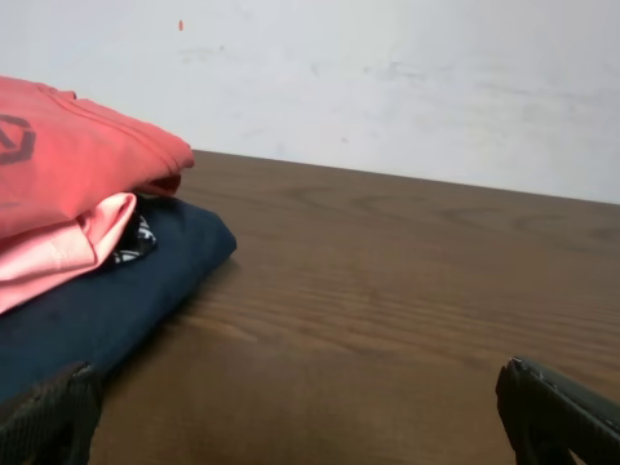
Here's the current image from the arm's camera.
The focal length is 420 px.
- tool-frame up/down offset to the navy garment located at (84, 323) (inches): down: 3
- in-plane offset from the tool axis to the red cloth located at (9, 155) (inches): left: 6, up: 0
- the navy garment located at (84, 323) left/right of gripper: left
